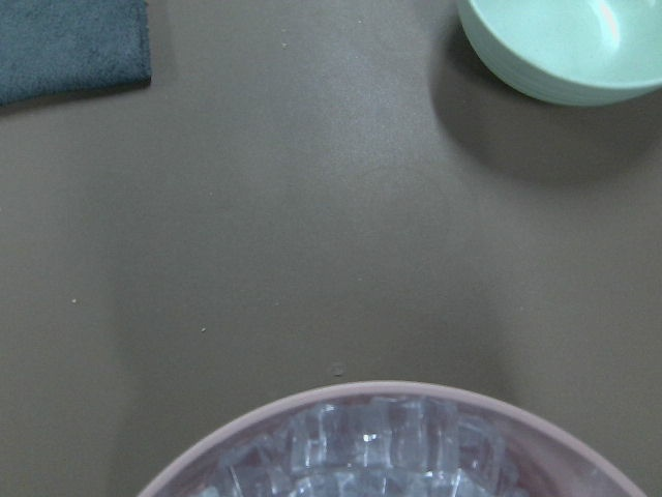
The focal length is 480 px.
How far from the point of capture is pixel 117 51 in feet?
0.870

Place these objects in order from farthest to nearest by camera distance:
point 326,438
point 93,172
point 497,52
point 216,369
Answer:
point 93,172 > point 216,369 > point 497,52 > point 326,438

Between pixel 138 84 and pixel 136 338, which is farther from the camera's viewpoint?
pixel 138 84

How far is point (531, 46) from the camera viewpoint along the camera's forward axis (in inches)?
10.42

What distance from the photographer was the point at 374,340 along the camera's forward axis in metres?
0.242

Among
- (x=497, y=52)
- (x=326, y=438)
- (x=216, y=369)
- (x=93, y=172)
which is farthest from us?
(x=93, y=172)

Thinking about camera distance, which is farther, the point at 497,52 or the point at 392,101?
the point at 392,101

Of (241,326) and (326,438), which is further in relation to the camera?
(241,326)

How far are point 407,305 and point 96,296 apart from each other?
162mm

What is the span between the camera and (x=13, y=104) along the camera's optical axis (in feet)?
0.895

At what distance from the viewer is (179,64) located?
0.905 feet

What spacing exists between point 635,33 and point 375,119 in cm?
14.7

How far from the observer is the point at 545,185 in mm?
257

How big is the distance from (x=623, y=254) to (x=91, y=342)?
27.9cm

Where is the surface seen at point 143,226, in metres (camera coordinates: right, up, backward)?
(-0.102, 0.011, -0.257)

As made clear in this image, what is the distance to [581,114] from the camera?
265mm

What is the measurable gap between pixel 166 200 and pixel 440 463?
187mm

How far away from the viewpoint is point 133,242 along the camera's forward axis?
0.837 feet

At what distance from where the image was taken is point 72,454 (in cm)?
23.4

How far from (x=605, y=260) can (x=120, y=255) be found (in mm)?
255

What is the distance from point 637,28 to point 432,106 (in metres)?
0.116

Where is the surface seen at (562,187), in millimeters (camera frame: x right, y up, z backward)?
(123, 32, -256)

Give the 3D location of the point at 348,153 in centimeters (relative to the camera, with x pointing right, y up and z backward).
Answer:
(0.9, 5.1, -26.3)
